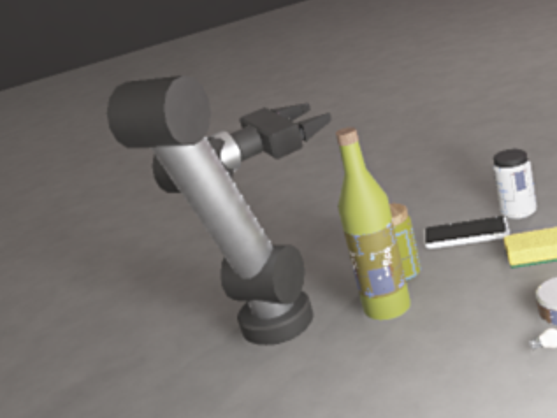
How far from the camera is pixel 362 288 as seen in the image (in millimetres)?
1158

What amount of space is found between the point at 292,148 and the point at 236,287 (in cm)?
25.8

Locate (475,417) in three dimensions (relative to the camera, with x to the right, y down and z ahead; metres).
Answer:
(0.241, 0.254, 0.924)

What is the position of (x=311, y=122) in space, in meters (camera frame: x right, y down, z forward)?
(0.057, -0.149, 1.278)

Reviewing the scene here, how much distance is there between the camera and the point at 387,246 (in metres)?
1.119

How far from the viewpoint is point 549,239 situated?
119.1 cm

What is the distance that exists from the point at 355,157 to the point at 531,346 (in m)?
0.353

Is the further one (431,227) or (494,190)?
(494,190)

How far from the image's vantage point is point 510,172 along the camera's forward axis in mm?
1300

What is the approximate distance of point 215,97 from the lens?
9.021ft

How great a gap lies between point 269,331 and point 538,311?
1.312 feet

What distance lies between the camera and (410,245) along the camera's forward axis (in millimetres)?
1224

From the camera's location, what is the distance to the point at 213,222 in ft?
3.530

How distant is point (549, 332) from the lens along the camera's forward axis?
39.02 inches

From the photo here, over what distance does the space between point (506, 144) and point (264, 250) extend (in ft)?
2.536

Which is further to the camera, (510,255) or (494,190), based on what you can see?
(494,190)

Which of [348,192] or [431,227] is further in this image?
[431,227]
